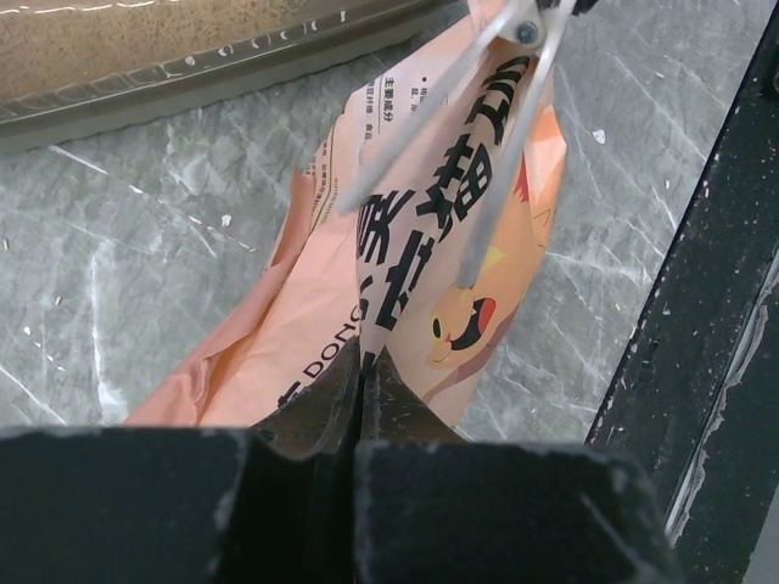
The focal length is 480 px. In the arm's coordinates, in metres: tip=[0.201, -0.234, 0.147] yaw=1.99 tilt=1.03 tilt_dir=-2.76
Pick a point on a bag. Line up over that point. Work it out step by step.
Bag: at (309, 303)
Where the gripper would land: (362, 359)
Gap right in the picture ≈ -0.021 m
Gap up in the picture ≈ 0.017 m
Picture right, in the arm's axes = (cos(yaw), sin(yaw)) = (cos(1.99), sin(1.99)) = (-0.407, 0.913)
Picture up, in the arm's axes = (-sin(yaw), cos(yaw)) = (-0.913, -0.407)
Move = gap right × picture right + gap up × picture up = -0.021 × (-0.407, 0.913) + 0.017 × (-0.913, -0.407) = (-0.007, -0.026) m
New position = tip + move = (0.201, -0.234) + (-0.007, -0.026) = (0.194, -0.260) m
Distance to move = √((-0.007)² + (-0.026)²) = 0.027 m
Already lined up (within 0.02 m)? 0.027 ≥ 0.02, so no
